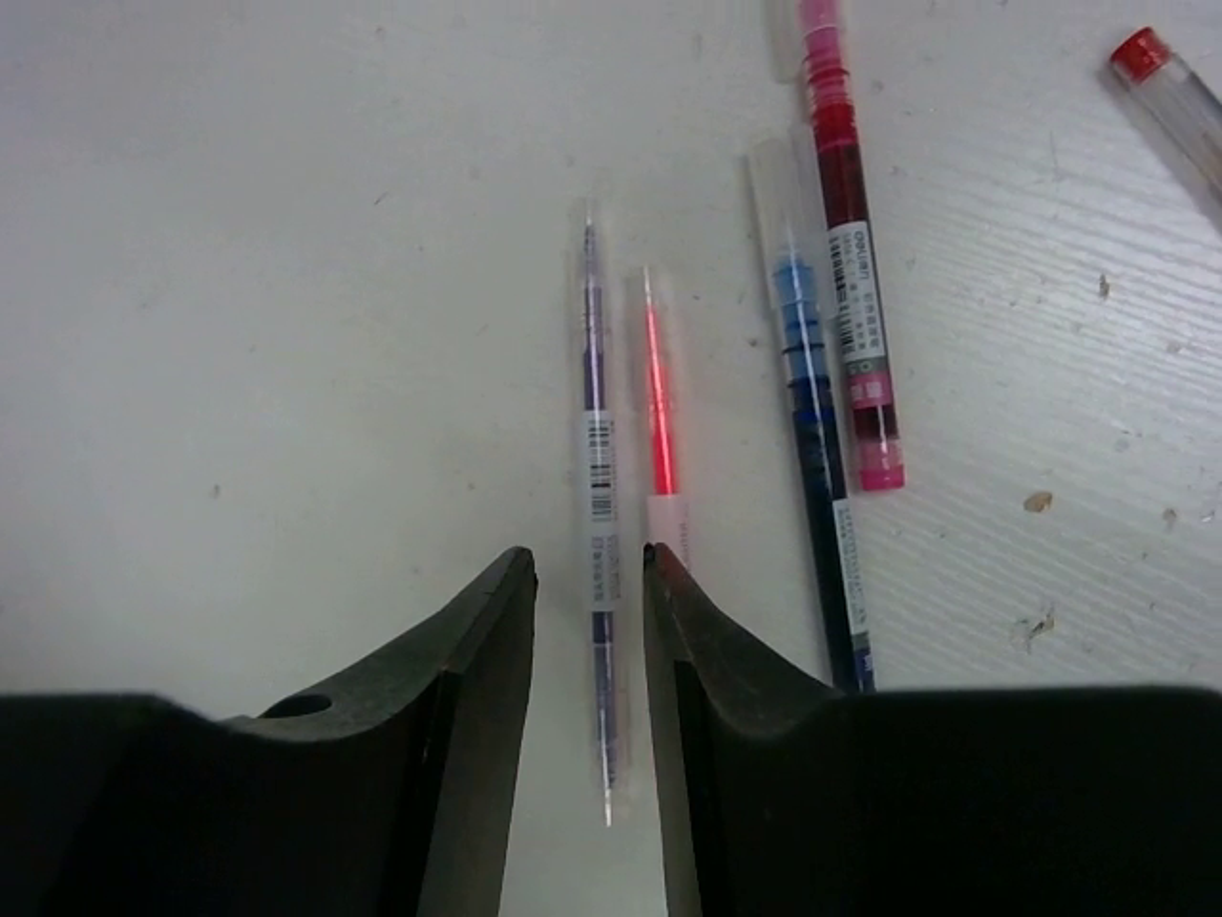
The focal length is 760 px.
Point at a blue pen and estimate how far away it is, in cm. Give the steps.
Position in the image: (596, 430)
Edge pixels: (588, 201), (611, 816)
Span in the image = sqrt((611 - 588)**2 + (816 - 201)**2) = 615 px
Real span ~ 15.4 cm
Distance = focal length * real span / span in the image = 760 * 15.4 / 615 = 19.0 cm
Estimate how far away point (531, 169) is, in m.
0.192
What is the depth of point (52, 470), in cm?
24.3
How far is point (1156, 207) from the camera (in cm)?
15.2
